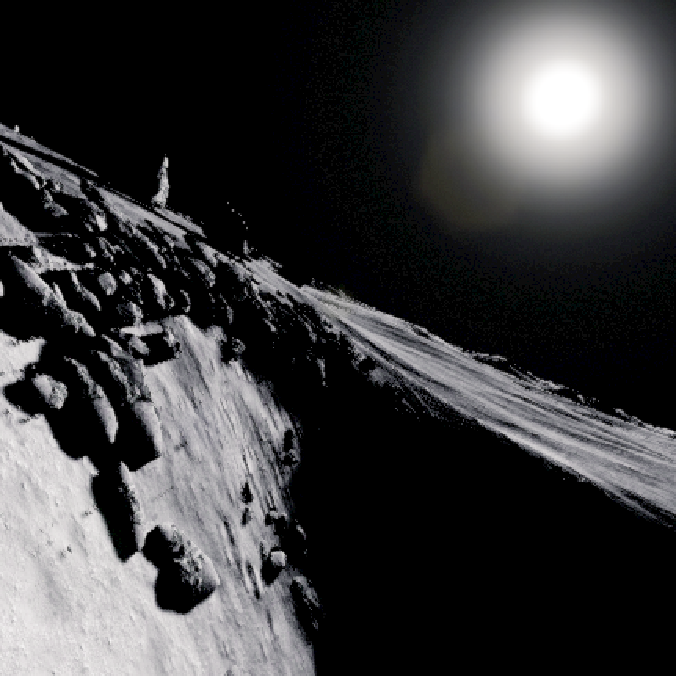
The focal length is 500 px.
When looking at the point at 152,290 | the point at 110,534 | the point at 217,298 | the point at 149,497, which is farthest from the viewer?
the point at 217,298

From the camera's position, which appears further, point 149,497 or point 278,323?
point 278,323

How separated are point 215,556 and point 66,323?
23.4 ft

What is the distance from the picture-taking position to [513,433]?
6812cm

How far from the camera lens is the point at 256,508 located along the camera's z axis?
54.4 feet

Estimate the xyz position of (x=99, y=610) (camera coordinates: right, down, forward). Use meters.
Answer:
(-4.20, 4.80, 8.21)

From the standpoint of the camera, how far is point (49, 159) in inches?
1798

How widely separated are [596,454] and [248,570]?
3228 inches

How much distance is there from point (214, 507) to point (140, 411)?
397 centimetres

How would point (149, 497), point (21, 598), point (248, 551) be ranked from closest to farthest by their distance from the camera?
point (21, 598) → point (149, 497) → point (248, 551)

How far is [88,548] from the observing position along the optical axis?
8647mm

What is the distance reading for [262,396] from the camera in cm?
2144

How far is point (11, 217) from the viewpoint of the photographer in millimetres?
12420

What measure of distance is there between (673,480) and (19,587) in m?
96.1

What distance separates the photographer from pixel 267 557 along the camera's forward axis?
616 inches

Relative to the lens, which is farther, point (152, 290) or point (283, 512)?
point (283, 512)

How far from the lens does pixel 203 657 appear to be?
10.7 m

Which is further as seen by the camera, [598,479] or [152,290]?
[598,479]

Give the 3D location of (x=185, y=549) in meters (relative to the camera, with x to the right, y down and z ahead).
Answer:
(-3.68, 5.09, 11.51)

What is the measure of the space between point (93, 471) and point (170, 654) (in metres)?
4.03

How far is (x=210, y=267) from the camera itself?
24194 millimetres

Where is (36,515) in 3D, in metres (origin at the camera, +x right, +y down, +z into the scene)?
(-5.06, 2.98, 7.78)

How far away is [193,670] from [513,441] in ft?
141
